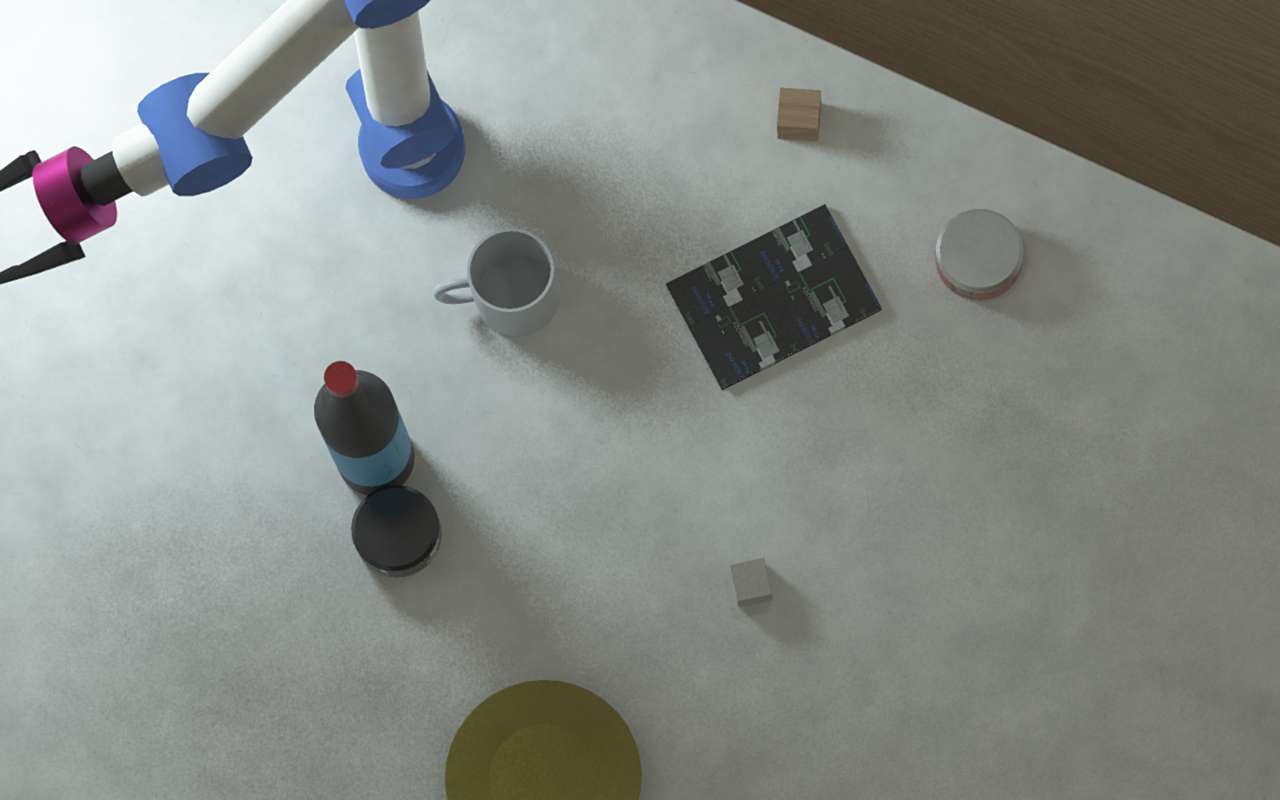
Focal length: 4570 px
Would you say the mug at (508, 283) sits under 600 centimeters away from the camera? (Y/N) Y.
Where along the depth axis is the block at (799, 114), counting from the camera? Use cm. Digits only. 446
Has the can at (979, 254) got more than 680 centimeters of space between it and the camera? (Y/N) N.
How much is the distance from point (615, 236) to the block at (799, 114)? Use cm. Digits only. 22
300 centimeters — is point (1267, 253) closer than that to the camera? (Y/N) N.
